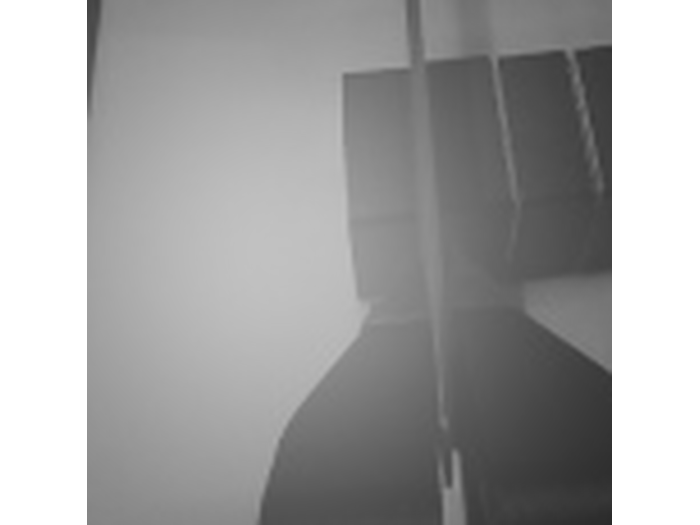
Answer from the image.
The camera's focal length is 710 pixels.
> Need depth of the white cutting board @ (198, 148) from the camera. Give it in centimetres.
24cm.
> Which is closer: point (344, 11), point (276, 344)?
Point (276, 344).
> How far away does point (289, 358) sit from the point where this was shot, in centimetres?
21cm.
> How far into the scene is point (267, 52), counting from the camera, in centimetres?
26cm.
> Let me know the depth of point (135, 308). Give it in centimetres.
23cm.
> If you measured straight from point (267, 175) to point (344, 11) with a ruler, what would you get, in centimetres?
6cm.
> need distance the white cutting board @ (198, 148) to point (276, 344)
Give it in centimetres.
6cm.
